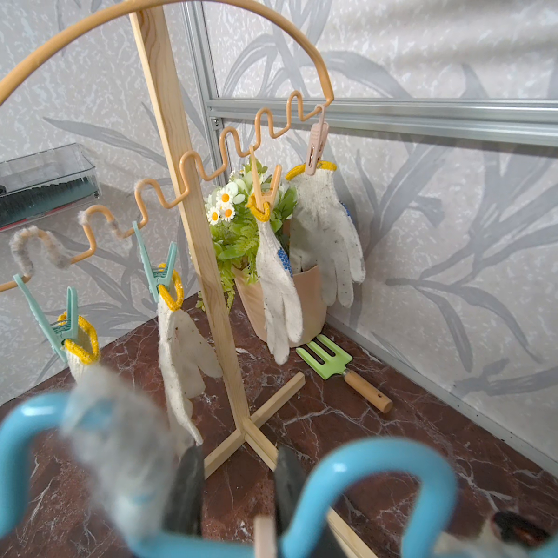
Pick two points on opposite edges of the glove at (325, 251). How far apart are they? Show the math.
True size ≈ 19.3 cm
Edge pixels: (308, 175), (336, 299)
Size in the image = sqrt((336 - 308)^2 + (299 - 175)^2) = 127 px
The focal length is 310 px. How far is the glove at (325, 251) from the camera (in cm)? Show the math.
Depth = focal length * true size / size in the image = 310 * 19.3 / 127 = 47.1 cm
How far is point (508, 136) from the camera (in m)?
0.29
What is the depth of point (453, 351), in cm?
48.9
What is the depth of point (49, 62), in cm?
55.0
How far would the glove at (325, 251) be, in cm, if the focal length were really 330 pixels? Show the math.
Depth = focal length * true size / size in the image = 330 * 19.3 / 127 = 50.1 cm
